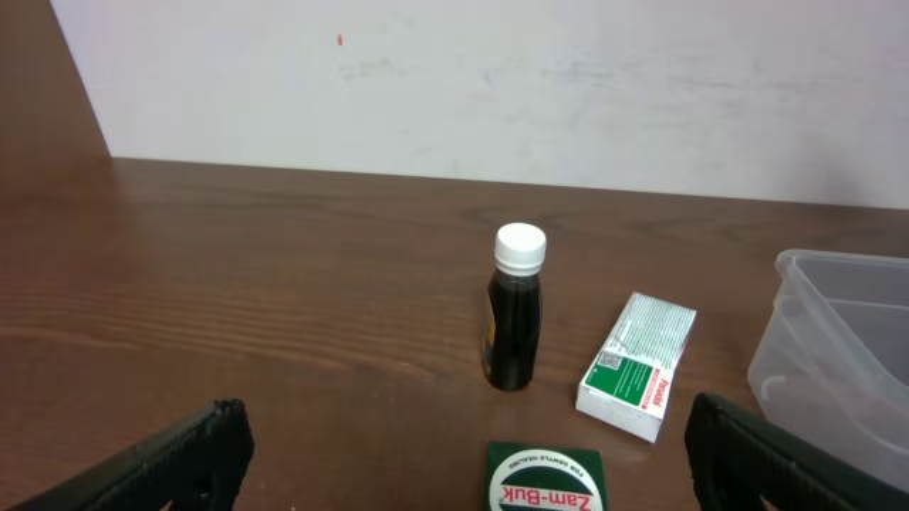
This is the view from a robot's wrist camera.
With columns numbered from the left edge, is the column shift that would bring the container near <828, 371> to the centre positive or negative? Negative.
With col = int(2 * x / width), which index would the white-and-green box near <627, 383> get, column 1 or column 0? Column 1.
